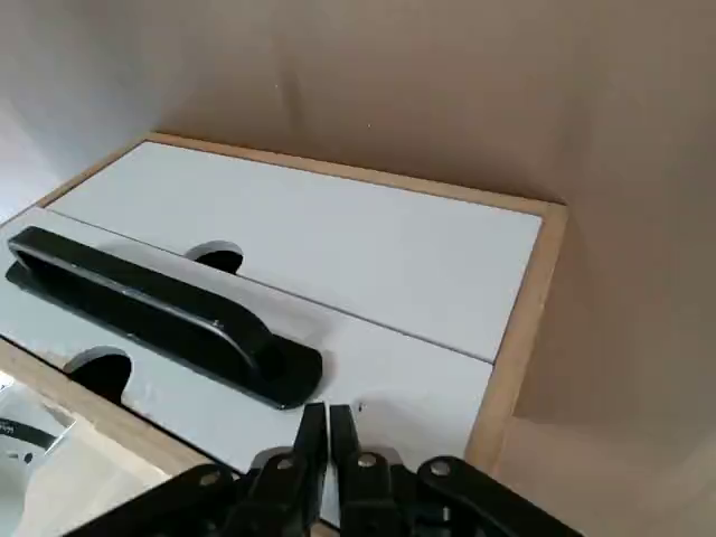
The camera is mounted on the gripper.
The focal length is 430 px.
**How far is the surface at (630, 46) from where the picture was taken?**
Close to 17.8cm.

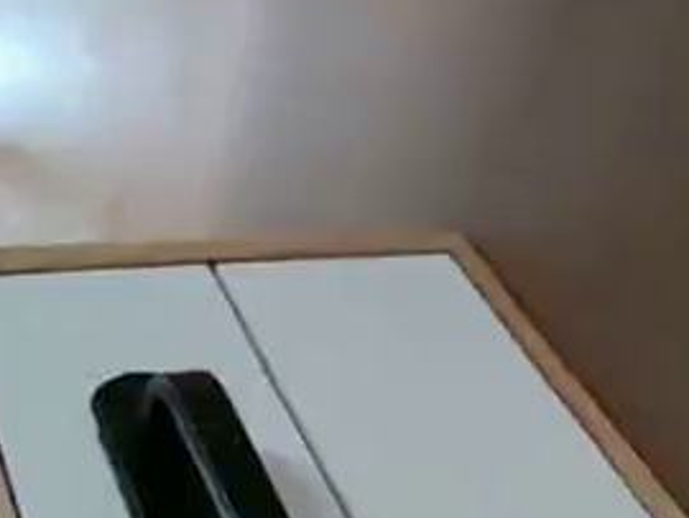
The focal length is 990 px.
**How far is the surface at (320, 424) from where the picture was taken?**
Close to 29.9cm.

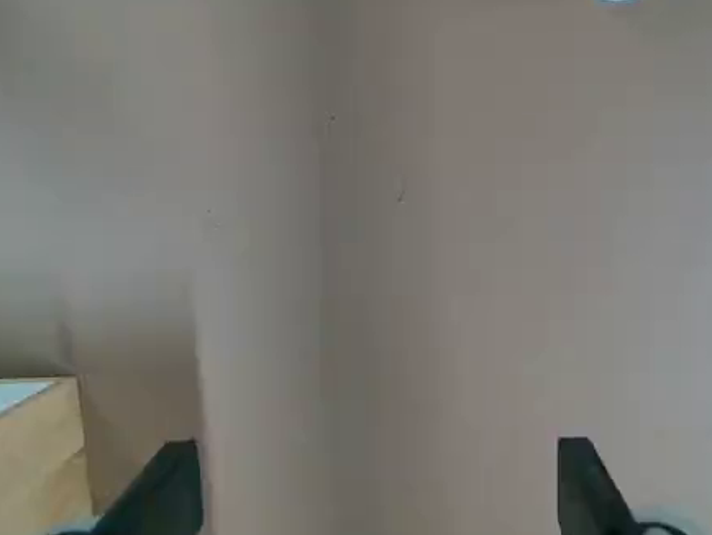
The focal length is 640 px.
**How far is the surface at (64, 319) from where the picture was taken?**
Close to 69.6cm.

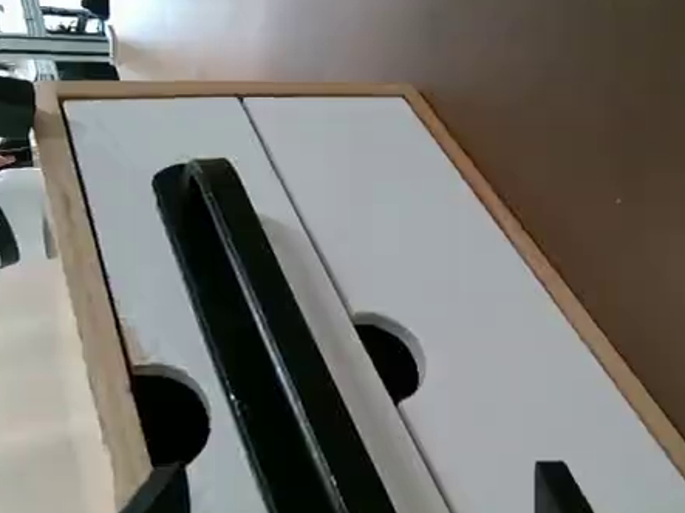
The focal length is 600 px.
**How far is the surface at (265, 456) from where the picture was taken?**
Close to 18.0cm.

